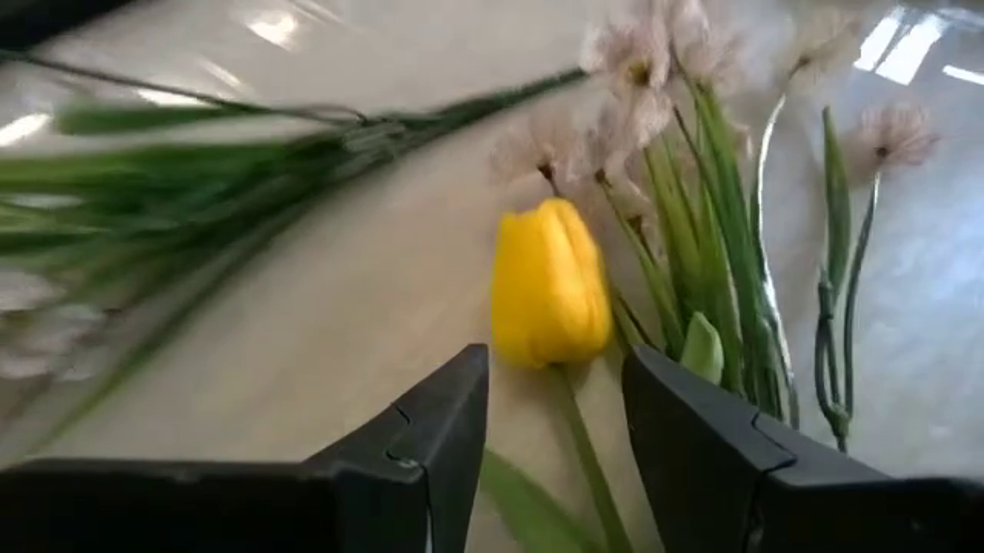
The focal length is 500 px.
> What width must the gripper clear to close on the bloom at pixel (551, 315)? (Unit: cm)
2.9 cm
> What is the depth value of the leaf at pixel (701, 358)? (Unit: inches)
4.6 in
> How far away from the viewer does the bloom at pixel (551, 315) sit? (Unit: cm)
12.2 cm
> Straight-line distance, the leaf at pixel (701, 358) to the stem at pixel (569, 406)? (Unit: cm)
3.6 cm
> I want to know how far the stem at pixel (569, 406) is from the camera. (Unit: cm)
13.2 cm
